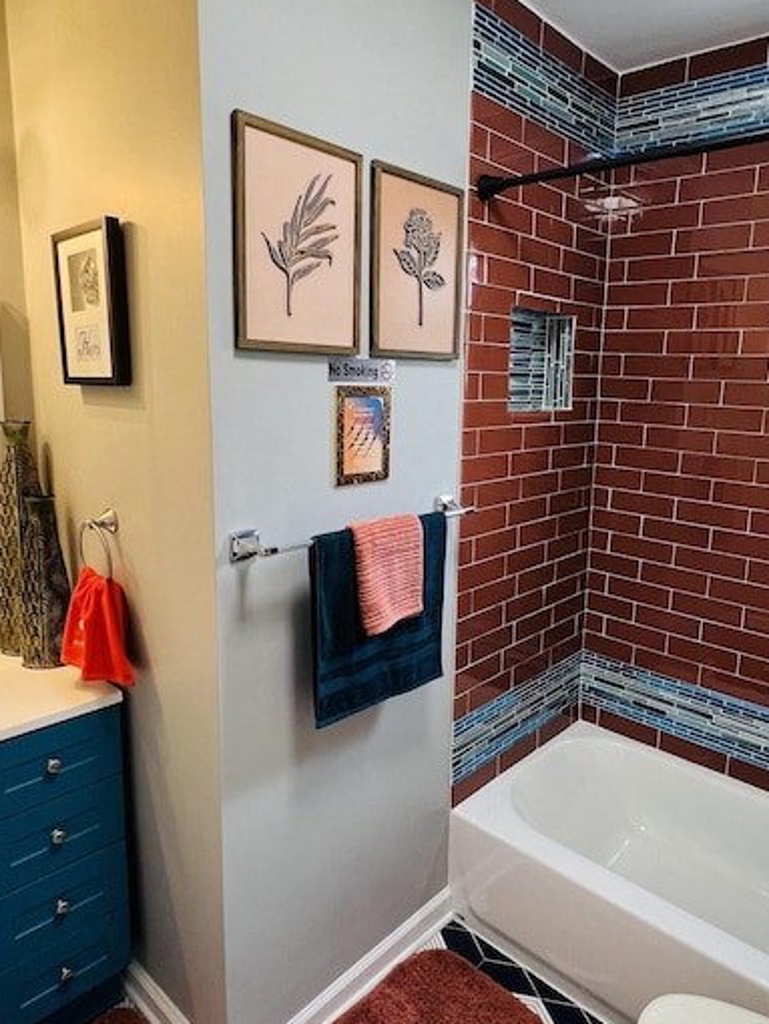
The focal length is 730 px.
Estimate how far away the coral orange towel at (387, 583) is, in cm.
170.2
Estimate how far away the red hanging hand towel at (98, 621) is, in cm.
167.1
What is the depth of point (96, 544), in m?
1.741
